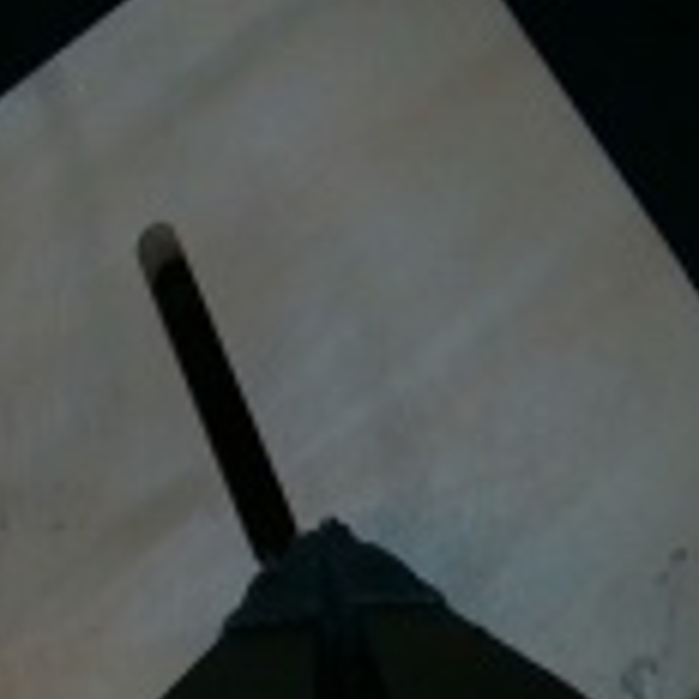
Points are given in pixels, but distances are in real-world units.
* **the spot at pixel (x=51, y=665) / the spot at pixel (x=63, y=219) distance:** 6.9 cm
* **the spot at pixel (x=81, y=509) z distance from camera:** 16.4 cm
* **camera depth of the spot at pixel (x=521, y=605):** 14.5 cm
* **depth to the spot at pixel (x=63, y=219):** 18.8 cm
* **the spot at pixel (x=635, y=9) distance from viewpoint:** 32.1 cm
